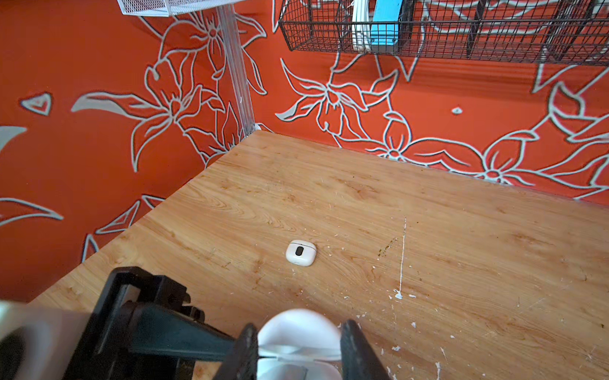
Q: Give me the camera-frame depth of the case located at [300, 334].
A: 114 mm
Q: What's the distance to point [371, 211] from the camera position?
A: 542 mm
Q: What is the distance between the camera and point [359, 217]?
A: 529 mm
